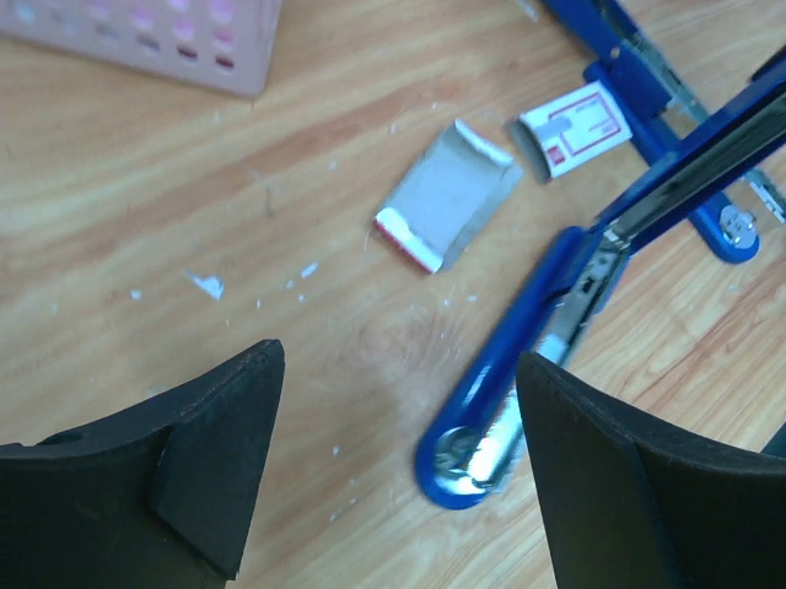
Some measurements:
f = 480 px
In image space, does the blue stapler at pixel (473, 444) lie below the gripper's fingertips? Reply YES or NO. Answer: YES.
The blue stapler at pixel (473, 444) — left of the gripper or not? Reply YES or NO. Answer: NO.
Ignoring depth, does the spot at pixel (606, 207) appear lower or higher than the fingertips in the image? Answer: Higher.
